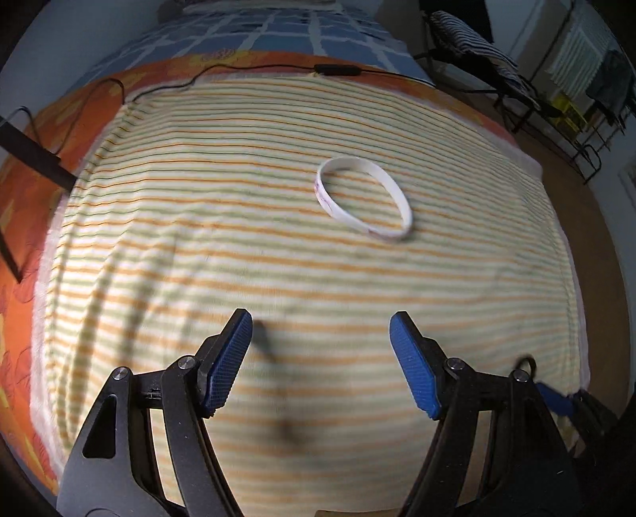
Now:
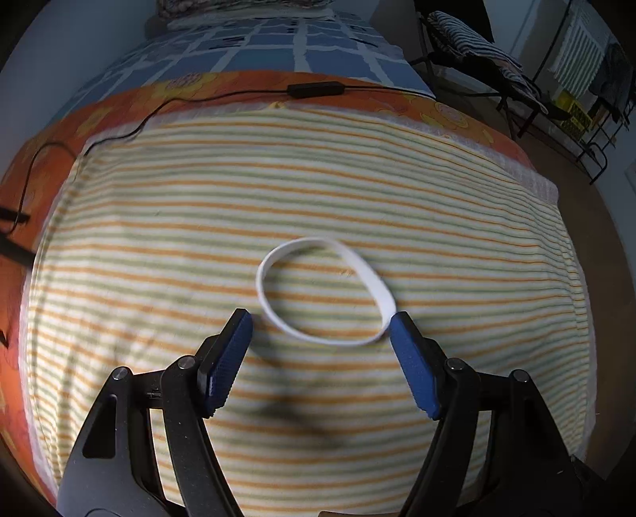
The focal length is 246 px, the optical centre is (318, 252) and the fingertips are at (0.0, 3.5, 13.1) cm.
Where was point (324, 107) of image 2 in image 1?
[349, 81]
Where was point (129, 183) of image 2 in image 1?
[189, 118]
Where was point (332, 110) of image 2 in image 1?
[355, 83]
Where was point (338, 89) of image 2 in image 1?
[356, 71]
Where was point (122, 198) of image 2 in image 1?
[184, 128]
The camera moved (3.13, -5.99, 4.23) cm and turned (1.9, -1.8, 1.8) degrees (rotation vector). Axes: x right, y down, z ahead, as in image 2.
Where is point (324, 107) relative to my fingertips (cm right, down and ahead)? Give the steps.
In image 1: (349, 81)
Lens distortion: too large to triangulate
Depth ≈ 19.6 cm
Right of the camera ≈ 0.6 cm
Down from the camera ≈ -13.2 cm
From the fingertips = (right, down, depth) - fingertips = (0.6, -13.2, 19.6) - (0.0, 3.5, 13.1) = (0.6, -16.7, 6.5) cm
Between the fingers? no
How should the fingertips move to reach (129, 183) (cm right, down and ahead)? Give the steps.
In image 1: (189, 118)
Lens distortion: too large to triangulate
Depth ≈ 14.5 cm
Right of the camera ≈ -14.9 cm
Down from the camera ≈ -5.5 cm
From the fingertips = (right, down, depth) - fingertips = (-14.9, -5.5, 14.5) - (0.0, 3.5, 13.1) = (-14.9, -9.0, 1.4) cm
Between the fingers? no
